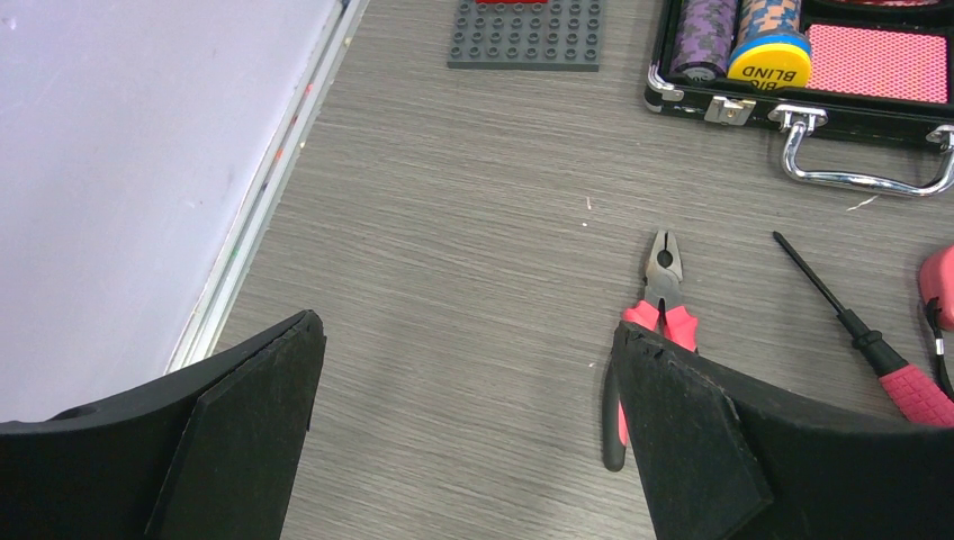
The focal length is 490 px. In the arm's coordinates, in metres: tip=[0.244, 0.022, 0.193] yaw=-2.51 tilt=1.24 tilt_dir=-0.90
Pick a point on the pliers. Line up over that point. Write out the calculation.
Pliers: at (660, 309)
Spot straight below the gripper: (508, 399)
Gap right in the image ~ 0.103 m
Gap up in the image ~ 0.054 m
Image right, in the arm's axes = (cos(yaw), sin(yaw)) = (cos(-2.51), sin(-2.51)) = (-0.807, -0.590)
Image up, in the arm's axes = (-sin(yaw), cos(yaw)) = (0.590, -0.807)
Move = gap right * image right + gap up * image up = 0.103 * (-0.807, -0.590) + 0.054 * (0.590, -0.807) = (-0.051, -0.104) m
Goal = tip + move = (0.244, 0.022) + (-0.051, -0.104) = (0.193, -0.082) m
Length of the move = sqrt((-0.051)**2 + (-0.104)**2) = 0.116 m
Already lined up (within 0.02 m)? 0.116 >= 0.02, so no
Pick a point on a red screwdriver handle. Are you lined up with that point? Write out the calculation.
Red screwdriver handle: at (919, 398)
Spot straight below the gripper: (508, 399)
Gap right in the image ~ 0.235 m
Gap up in the image ~ -0.008 m
Image right, in the arm's axes = (cos(yaw), sin(yaw)) = (cos(-2.51), sin(-2.51)) = (-0.807, -0.590)
Image up, in the arm's axes = (-sin(yaw), cos(yaw)) = (0.590, -0.807)
Move = gap right * image right + gap up * image up = 0.235 * (-0.807, -0.590) + (-0.008) * (0.590, -0.807) = (-0.194, -0.132) m
Goal = tip + move = (0.244, 0.022) + (-0.194, -0.132) = (0.050, -0.110) m
Length of the move = sqrt((-0.194)**2 + (-0.132)**2) = 0.235 m
Lined up (within 0.02 m)? 0.235 >= 0.02, so no
